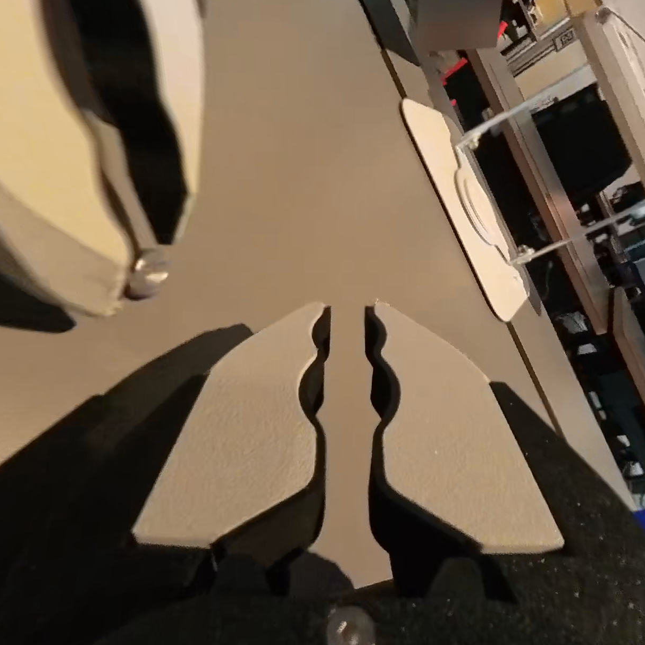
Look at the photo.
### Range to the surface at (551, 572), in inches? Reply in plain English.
Roughly 2.2 inches from the viewpoint.

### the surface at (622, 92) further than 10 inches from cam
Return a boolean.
True

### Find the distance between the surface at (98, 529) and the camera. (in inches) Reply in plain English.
2.5 inches.

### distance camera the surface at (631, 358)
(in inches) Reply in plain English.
Roughly 54.6 inches from the viewpoint.

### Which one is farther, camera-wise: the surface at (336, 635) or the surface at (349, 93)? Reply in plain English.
The surface at (349, 93) is the farther one.

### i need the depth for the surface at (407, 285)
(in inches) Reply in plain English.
The surface at (407, 285) sits about 10.8 inches away.

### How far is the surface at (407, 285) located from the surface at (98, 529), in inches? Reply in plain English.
About 9.3 inches.

